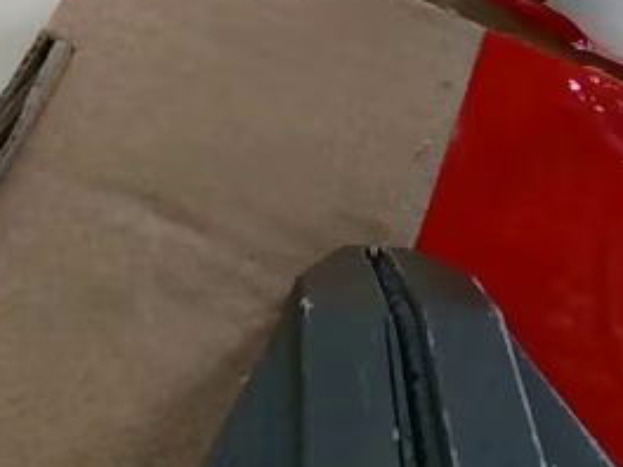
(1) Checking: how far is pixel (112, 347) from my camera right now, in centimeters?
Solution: Approximately 9.3 cm.
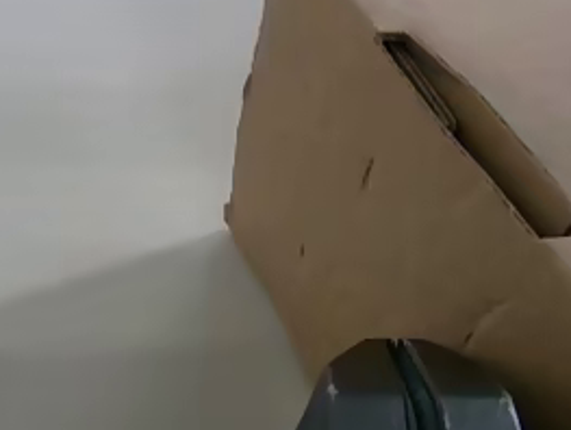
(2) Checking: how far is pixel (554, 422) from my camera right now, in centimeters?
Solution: Approximately 8.0 cm.
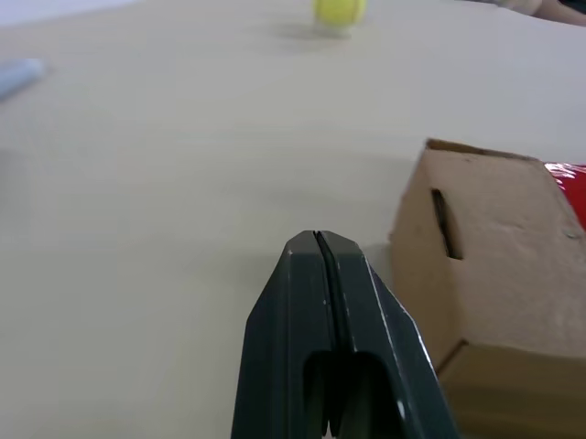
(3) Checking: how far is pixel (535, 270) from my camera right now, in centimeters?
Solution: Approximately 10.7 cm.
